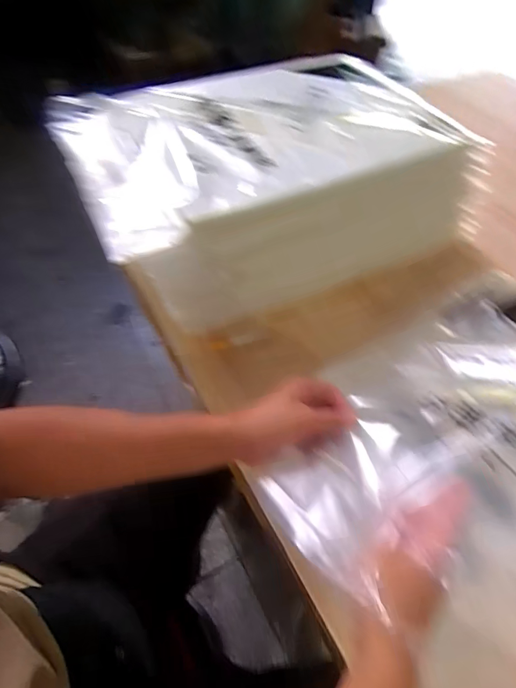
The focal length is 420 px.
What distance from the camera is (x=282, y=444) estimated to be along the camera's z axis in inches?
15.83

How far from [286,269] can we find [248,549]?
878mm

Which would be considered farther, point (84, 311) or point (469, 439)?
point (84, 311)

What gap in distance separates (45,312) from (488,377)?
1.561m

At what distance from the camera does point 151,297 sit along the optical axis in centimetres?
53.8

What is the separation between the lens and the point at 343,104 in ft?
1.966

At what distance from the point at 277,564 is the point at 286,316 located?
0.805 metres

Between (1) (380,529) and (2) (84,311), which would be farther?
(2) (84,311)

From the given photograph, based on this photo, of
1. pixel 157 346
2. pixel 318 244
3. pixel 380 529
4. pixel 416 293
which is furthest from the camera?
pixel 157 346

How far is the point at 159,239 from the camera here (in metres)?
0.428

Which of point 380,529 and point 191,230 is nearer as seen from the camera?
point 380,529

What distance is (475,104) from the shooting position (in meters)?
1.057

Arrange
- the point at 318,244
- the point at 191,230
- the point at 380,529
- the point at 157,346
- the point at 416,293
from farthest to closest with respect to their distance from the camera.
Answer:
the point at 157,346 > the point at 416,293 > the point at 318,244 > the point at 191,230 > the point at 380,529

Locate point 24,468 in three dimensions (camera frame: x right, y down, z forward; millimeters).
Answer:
(-207, 110, 371)

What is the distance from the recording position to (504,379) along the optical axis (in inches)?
15.96

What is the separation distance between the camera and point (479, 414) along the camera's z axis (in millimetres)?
380

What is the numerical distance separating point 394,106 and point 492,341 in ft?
1.222

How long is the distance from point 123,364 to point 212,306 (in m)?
1.036

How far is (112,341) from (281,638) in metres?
1.030

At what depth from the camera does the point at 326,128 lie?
53.2 cm

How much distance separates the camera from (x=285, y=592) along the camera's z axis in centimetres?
104.6

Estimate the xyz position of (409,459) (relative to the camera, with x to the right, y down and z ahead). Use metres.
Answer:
(0.138, 0.105, 0.381)

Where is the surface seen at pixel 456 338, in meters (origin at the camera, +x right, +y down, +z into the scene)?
(0.222, -0.006, 0.469)
